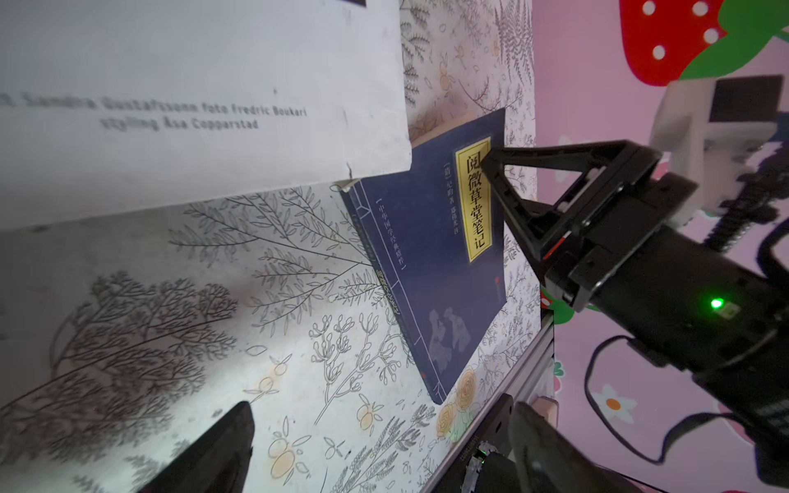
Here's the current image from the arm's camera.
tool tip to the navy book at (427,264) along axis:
11.6 cm
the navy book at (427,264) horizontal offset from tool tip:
right: 3.4 cm
